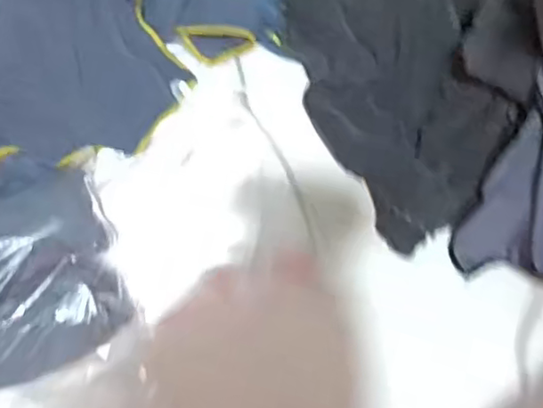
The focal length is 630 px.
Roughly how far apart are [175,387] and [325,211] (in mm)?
197

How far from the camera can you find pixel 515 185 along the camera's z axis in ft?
1.631

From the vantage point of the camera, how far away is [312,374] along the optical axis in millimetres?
539

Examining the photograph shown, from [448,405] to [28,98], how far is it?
1.462 feet

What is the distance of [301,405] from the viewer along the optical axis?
53.4 centimetres

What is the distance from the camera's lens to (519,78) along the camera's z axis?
47.4cm

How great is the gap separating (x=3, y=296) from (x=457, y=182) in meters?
0.387

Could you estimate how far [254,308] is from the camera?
1.778 ft

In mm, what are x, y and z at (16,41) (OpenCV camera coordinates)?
(-216, -137, 507)

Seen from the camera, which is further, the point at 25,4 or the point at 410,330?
the point at 410,330

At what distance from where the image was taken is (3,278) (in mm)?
477

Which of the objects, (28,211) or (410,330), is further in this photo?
(410,330)

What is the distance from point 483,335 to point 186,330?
261 millimetres

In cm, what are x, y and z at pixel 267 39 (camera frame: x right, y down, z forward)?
(-0.5, -15.6, 58.6)

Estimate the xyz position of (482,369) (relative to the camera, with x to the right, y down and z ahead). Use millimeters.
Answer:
(181, 142, 568)

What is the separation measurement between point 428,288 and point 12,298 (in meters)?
0.350

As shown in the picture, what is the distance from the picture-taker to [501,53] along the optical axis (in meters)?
0.479

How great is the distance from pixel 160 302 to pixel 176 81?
199mm

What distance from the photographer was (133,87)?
0.543 meters

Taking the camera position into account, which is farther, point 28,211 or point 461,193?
point 461,193

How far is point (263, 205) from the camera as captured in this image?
564 millimetres
